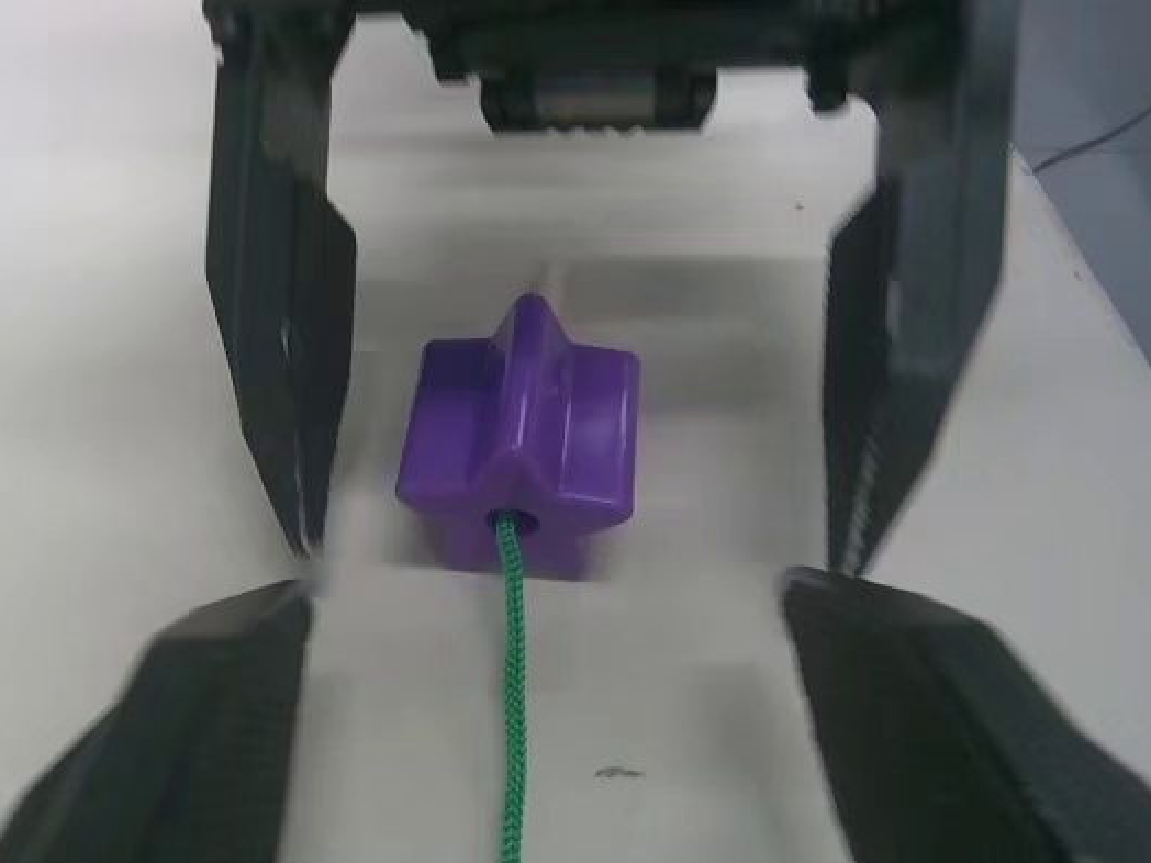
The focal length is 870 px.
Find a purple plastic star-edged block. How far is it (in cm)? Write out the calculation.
Location: (521, 427)
Edges: (408, 425), (636, 442)
Apparent span = sqrt((636 - 408)^2 + (442 - 425)^2) = 229 px
True span: about 3.4 cm
Depth = focal length * true span / apparent span = 870 * 3.4 / 229 = 12.9 cm
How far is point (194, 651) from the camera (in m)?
0.074
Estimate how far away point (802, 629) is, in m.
0.095
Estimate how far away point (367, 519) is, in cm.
14.7
